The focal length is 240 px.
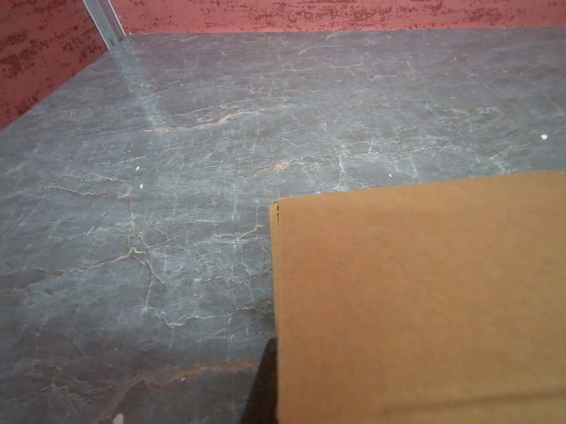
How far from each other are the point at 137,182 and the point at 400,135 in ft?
0.934

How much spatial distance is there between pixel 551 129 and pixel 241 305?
354 millimetres

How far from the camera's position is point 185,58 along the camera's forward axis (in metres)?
0.428

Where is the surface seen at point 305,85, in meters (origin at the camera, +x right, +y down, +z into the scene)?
(0.031, -0.169, 0.348)

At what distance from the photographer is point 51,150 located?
0.298 m

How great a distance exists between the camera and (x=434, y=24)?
1.467 feet

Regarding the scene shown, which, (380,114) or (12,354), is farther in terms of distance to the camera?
(380,114)

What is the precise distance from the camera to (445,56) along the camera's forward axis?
0.368 meters

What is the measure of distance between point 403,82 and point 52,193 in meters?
0.437

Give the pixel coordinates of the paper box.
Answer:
(457,304)

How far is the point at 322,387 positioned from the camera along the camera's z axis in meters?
0.064

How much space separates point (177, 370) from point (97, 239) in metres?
0.136

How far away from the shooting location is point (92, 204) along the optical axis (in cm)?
24.1

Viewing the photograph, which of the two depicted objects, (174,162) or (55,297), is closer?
(55,297)

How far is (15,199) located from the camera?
25.3 cm

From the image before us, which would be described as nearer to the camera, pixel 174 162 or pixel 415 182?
pixel 415 182

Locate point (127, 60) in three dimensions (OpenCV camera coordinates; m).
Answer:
(-0.281, -0.256, 0.442)

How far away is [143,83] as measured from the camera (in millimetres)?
385
